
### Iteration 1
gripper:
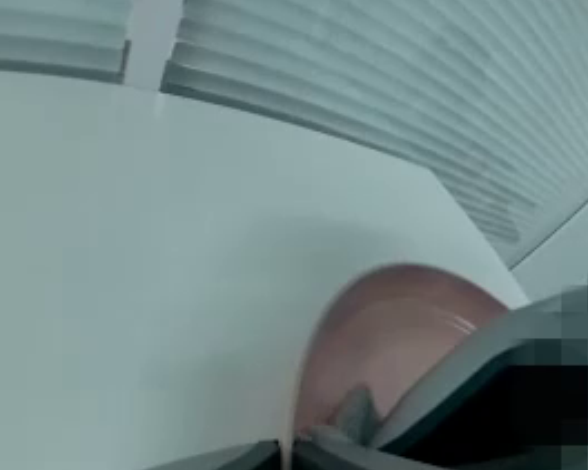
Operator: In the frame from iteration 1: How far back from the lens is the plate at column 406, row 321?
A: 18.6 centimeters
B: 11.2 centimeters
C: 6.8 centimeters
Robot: A
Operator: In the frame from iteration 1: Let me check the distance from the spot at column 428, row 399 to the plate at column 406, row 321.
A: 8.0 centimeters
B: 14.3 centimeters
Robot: A

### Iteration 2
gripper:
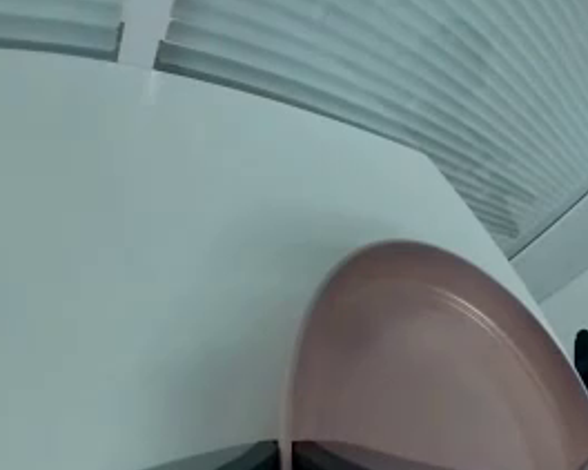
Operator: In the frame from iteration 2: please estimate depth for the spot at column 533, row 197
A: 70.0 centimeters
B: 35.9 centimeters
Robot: A
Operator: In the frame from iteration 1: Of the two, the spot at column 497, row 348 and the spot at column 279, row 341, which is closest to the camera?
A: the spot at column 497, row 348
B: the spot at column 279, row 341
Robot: A
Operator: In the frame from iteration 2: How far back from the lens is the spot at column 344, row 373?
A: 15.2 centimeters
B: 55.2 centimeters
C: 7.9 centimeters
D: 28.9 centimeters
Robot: A
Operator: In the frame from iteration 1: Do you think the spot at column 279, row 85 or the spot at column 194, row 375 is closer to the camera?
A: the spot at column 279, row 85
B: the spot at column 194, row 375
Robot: B
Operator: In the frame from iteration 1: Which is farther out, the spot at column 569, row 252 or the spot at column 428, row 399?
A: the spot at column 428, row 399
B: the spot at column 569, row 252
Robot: B
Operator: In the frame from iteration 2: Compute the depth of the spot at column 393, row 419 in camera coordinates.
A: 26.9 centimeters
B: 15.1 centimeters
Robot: B
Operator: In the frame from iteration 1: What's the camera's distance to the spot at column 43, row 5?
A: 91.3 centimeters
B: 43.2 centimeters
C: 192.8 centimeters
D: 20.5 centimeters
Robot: D
